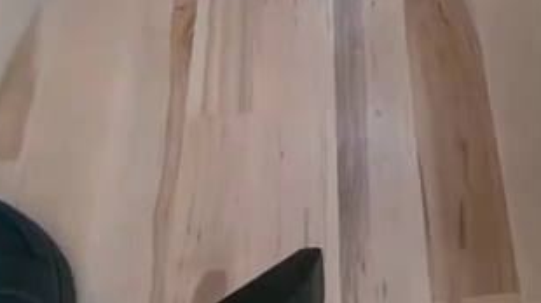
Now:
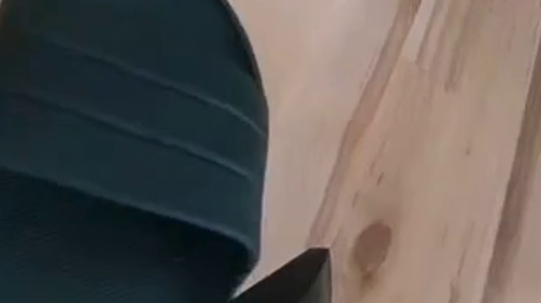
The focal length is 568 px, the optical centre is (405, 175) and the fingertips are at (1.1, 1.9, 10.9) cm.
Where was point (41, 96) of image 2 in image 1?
out of view
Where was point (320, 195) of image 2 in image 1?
[149, 281]
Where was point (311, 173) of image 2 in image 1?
[135, 268]
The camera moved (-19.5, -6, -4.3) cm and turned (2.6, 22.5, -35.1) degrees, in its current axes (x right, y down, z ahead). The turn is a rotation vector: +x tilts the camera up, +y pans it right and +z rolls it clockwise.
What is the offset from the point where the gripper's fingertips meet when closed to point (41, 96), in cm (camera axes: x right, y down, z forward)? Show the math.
Match in image 1: out of view, so can't triangulate
Depth ~ 15.2 cm
Right of the camera ~ -9.9 cm
Down from the camera ~ -2.1 cm
From the fingertips = (right, down, depth) - fingertips = (-9.9, -2.1, 15.2) - (1.1, 1.9, 10.9) = (-11.0, -4.0, 4.3) cm
Between the fingers? no
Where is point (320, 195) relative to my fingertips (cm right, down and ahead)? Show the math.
Match in image 1: (149, 281)
Lens distortion: small
With the camera's turn undone = (149, 281) rotated by (-2.6, -22.5, 35.1) degrees = (-218, 39)
Disparity in x = -218 - 320 = -538 px
Pixels from centre = -218 - 405 = -623 px
Depth = (focal length * move right - pixels from centre * move ahead) / disparity = (568 * (-19.5) - (-623) * (-4.3)) / (-538) = (-11076 - 2678.9) / (-538) = -13754.9 / (-538) = 25.6 cm
Right of the camera = (x - centre x) * depth / focal length = (320 - 405) * 25.6 / 568 = -3.8 cm
Down from the camera = (y - centre y) * depth / focal length = (195 - 175) * 25.6 / 568 = 0.9 cm
From the fingertips = (right, down, depth) - fingertips = (-3.8, 0.9, 25.6) - (1.1, 1.9, 10.9) = (-4.9, -1.0, 14.7) cm
Between the fingers? no
